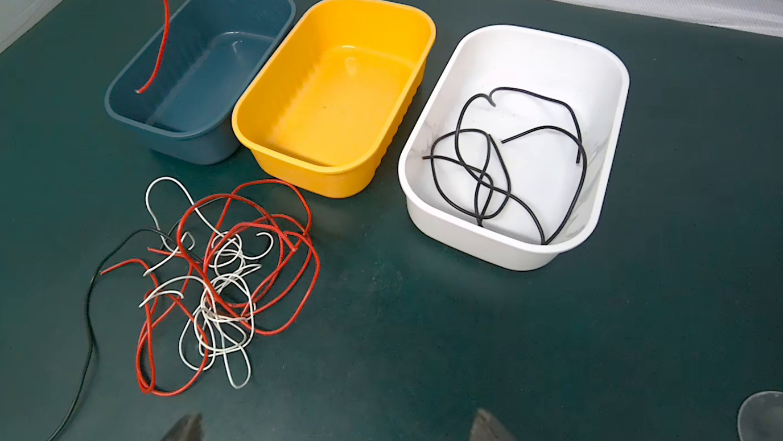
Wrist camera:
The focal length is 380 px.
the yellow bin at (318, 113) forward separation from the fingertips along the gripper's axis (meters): 0.42
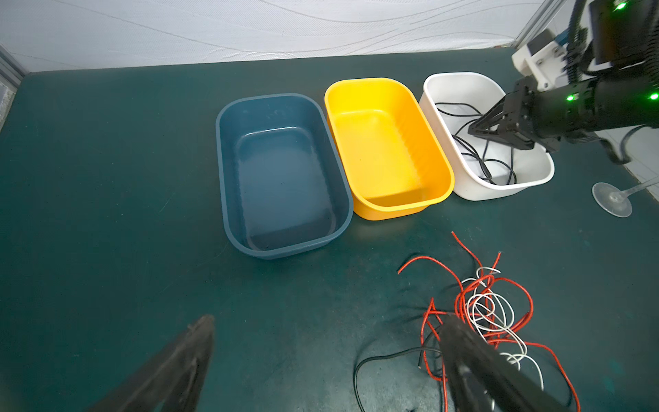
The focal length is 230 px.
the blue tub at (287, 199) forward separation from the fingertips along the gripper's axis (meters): 0.27
